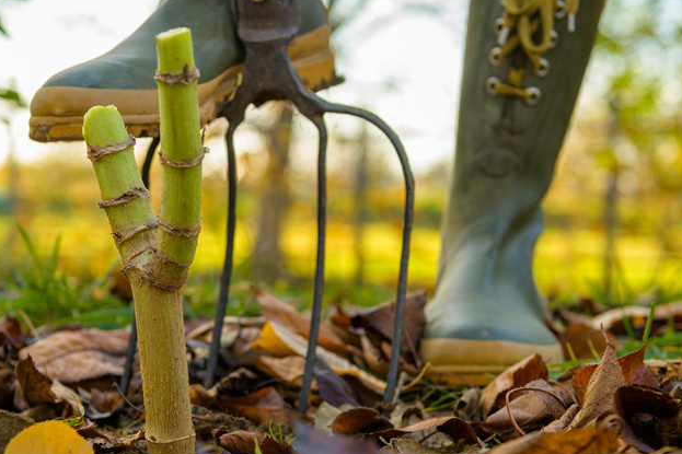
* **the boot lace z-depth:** 0.83 metres
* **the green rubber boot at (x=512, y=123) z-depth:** 0.87 metres
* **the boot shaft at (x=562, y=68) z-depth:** 0.86 metres
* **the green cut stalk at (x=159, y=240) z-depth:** 0.50 metres
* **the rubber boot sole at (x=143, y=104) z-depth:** 0.66 metres
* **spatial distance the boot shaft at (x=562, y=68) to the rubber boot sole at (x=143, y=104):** 0.43 metres
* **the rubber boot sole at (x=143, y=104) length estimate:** 0.22 metres
